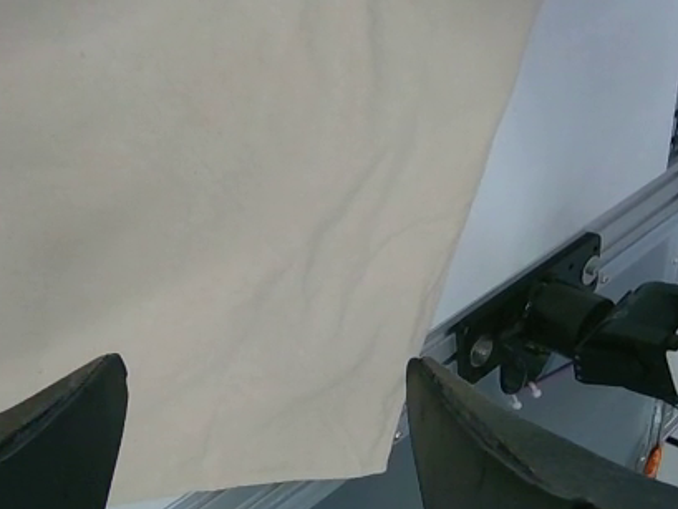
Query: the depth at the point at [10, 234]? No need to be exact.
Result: Maybe 0.29 m.
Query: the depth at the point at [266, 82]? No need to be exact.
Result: Maybe 0.35 m.
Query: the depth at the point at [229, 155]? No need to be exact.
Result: Maybe 0.35 m.
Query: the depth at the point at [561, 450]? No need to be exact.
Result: Maybe 0.09 m.
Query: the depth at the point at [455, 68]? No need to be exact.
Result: Maybe 0.44 m.
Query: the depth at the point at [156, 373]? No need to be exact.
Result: Maybe 0.36 m.
